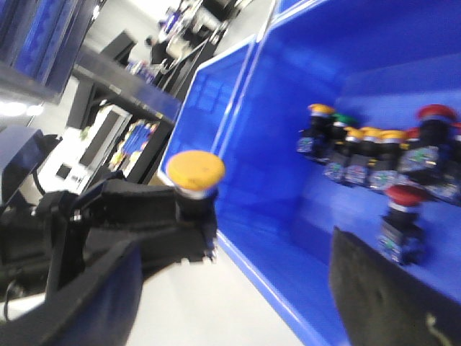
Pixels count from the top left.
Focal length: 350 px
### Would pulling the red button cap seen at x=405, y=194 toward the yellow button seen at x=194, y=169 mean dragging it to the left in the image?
yes

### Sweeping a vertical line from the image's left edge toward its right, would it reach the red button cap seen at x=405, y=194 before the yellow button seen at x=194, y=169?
no

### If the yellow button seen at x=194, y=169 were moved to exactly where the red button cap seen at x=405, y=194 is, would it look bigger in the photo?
no

